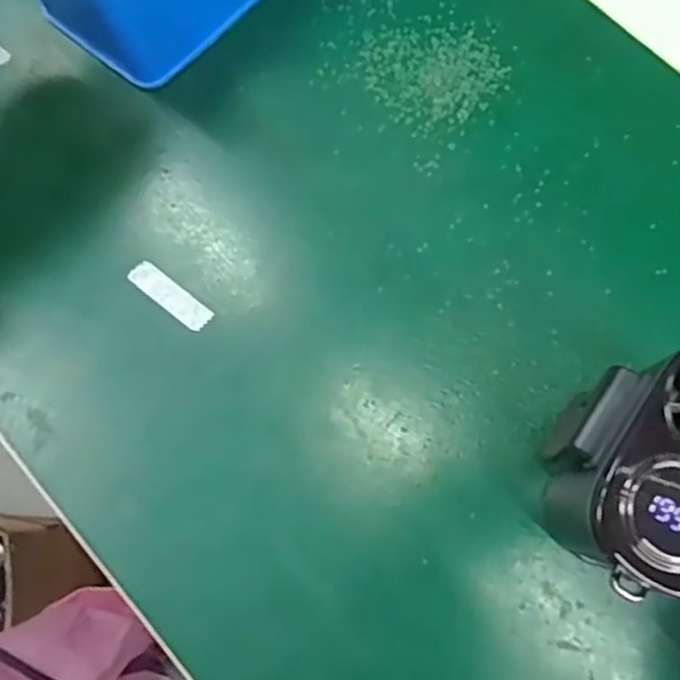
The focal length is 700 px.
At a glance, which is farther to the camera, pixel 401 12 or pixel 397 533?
pixel 401 12

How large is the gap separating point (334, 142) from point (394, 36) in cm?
5.7

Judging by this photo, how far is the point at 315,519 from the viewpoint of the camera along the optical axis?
263 mm

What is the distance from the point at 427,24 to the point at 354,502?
0.668ft

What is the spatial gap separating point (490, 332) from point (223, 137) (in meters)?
0.14

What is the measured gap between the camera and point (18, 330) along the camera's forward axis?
0.941 feet

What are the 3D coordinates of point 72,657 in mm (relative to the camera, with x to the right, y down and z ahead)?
(-118, 142, 340)

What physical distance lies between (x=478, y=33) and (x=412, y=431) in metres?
0.17

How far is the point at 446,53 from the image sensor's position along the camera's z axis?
29.2 cm

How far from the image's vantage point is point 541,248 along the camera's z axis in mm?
268

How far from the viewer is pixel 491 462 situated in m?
0.26

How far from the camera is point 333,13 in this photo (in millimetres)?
303

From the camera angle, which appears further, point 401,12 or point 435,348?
point 401,12

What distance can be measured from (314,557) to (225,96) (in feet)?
0.63

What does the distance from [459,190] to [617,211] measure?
6.4 cm

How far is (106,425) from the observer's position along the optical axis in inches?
10.76

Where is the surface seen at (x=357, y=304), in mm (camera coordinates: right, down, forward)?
(7, -14, 273)

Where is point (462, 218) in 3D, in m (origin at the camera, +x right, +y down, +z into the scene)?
(0.050, -0.049, 0.275)

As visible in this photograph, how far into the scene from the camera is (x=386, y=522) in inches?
10.27

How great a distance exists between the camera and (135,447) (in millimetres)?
271
